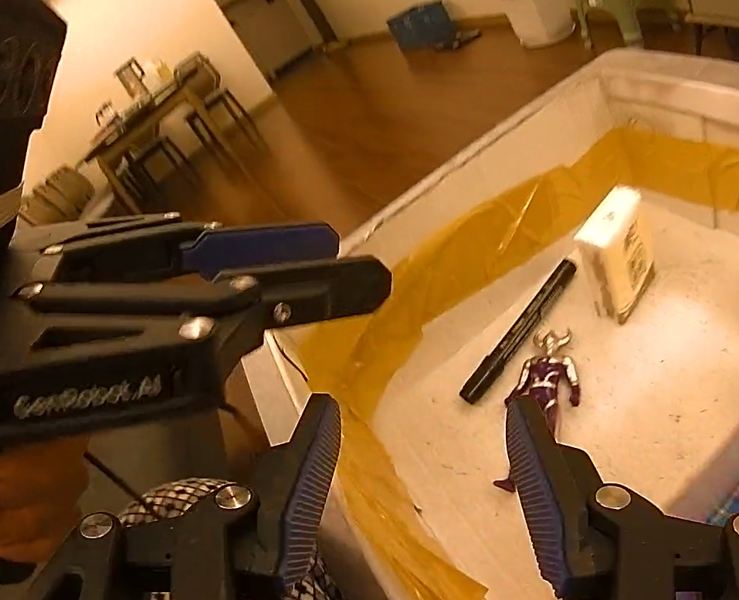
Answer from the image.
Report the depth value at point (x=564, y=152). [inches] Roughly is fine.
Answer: 12 in
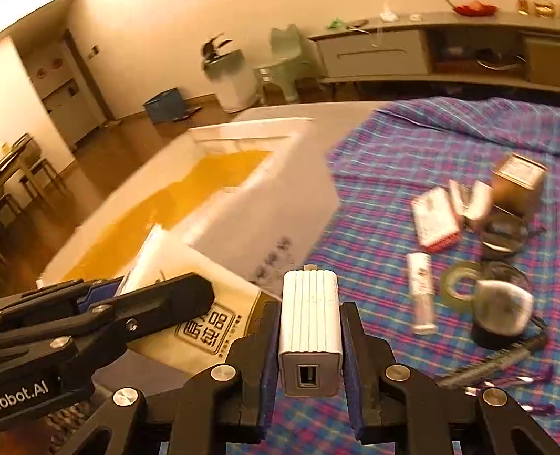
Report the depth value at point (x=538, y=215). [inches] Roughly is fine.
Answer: 10 in
